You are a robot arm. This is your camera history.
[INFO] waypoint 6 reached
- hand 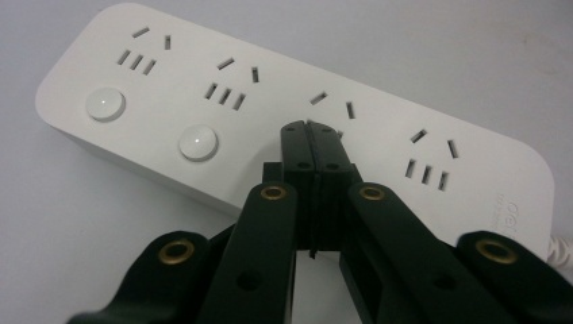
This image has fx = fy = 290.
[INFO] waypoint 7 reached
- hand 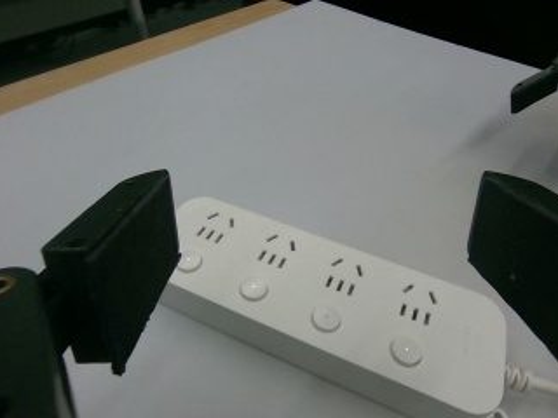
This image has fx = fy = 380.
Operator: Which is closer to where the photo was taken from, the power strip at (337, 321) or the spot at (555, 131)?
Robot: The power strip at (337, 321).
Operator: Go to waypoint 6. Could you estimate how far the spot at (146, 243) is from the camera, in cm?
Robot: 13.0 cm.
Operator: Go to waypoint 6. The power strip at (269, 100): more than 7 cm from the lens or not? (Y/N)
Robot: Y.
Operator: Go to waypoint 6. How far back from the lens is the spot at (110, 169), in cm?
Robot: 14.2 cm.
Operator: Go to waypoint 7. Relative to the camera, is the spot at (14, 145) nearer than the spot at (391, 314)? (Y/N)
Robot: N.
